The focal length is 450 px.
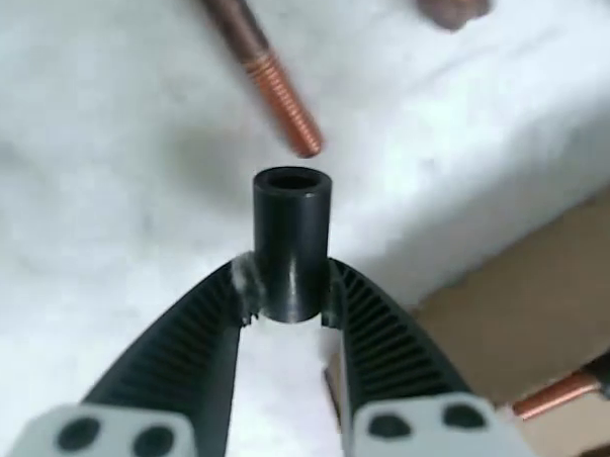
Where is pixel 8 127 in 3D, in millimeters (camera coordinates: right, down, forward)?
(-78, -27, 122)

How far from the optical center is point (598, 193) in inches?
6.02

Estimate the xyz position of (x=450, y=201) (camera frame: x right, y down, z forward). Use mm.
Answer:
(47, -9, 146)

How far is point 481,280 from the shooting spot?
0.152 m

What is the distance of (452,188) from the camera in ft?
0.476

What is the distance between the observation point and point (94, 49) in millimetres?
121

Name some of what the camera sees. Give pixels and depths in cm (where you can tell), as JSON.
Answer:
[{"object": "bolt", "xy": [259, 66], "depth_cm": 11.9}, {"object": "box", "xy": [532, 308], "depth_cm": 13.6}, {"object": "black sleeve", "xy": [291, 239]}]

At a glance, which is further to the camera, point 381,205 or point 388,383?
point 381,205

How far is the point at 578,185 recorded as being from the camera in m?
0.151

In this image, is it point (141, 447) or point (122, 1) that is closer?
point (141, 447)

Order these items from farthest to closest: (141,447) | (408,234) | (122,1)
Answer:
1. (408,234)
2. (122,1)
3. (141,447)

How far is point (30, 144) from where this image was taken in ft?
0.407

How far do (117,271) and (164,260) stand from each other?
0.014 m

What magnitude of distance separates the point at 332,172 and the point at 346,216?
15 mm

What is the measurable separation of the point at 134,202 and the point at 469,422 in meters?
0.102

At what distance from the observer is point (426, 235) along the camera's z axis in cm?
14.8

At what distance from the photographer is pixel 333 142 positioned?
0.445 feet

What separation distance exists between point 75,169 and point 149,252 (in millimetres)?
30
